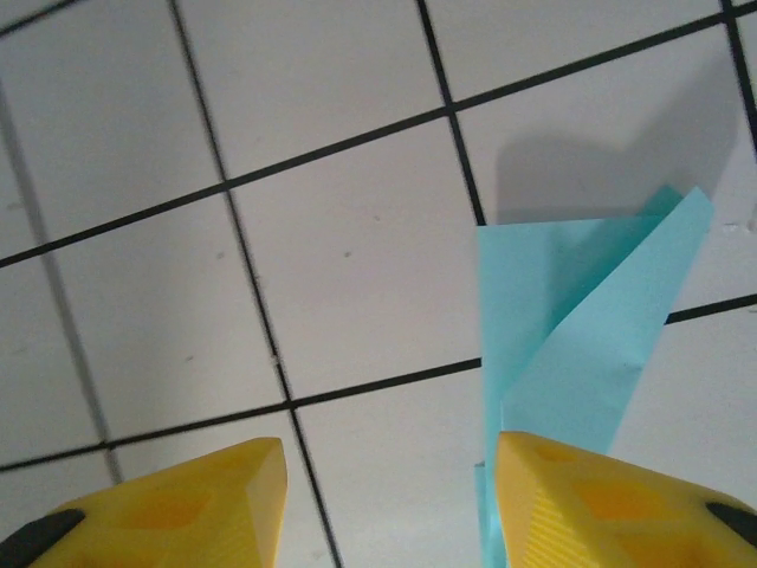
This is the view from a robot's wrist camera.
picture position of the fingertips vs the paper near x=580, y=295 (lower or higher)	lower
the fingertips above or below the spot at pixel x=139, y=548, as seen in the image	above
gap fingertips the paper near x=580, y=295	119 millimetres
